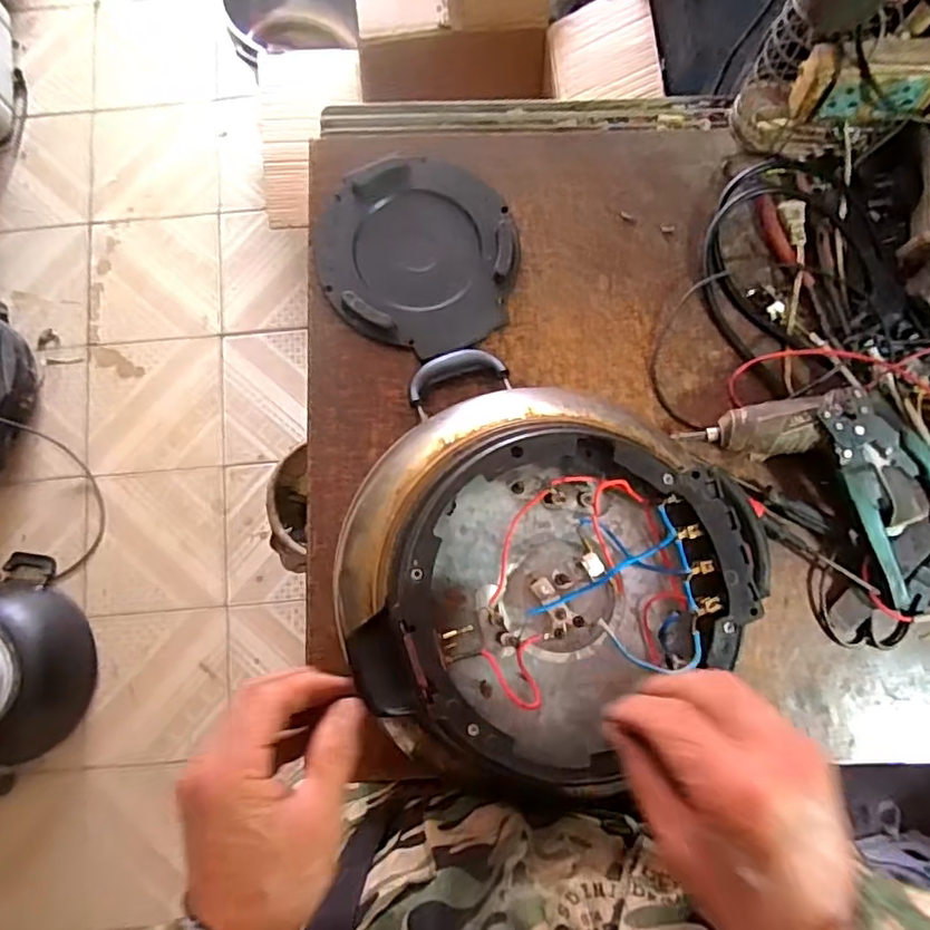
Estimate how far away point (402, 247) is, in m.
0.592
